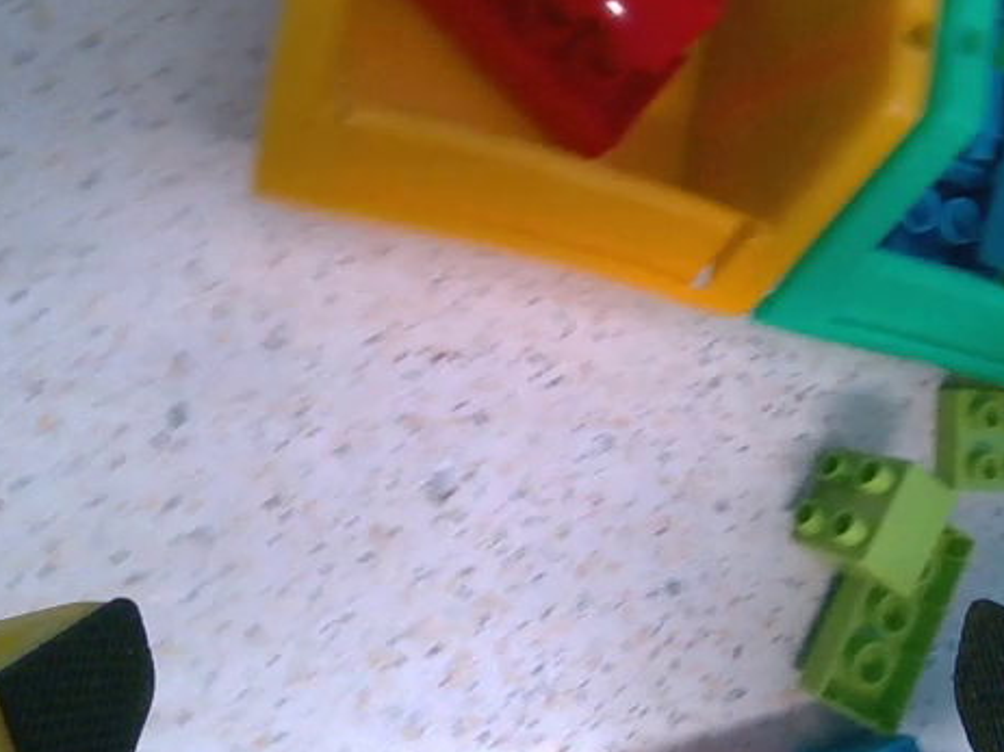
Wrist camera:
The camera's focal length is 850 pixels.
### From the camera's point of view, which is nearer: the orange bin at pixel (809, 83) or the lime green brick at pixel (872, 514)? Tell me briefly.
Looks like the orange bin.

